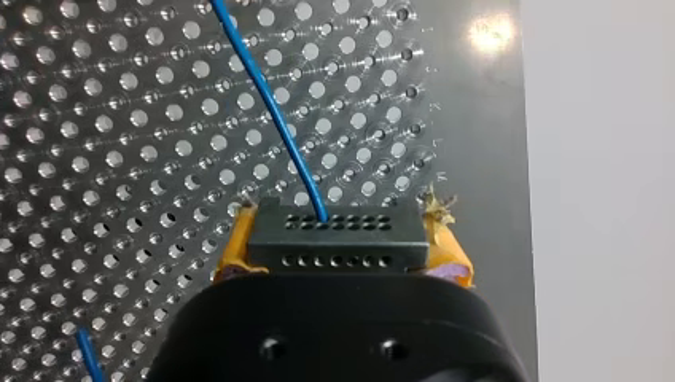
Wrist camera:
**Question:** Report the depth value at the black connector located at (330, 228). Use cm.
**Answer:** about 12.0 centimeters

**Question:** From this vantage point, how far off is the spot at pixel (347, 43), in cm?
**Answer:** about 25.5 centimeters

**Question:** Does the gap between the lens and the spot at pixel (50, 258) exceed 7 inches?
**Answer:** yes

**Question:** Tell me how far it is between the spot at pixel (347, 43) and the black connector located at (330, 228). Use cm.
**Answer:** about 16.3 centimeters

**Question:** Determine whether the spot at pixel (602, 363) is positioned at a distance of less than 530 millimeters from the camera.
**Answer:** yes

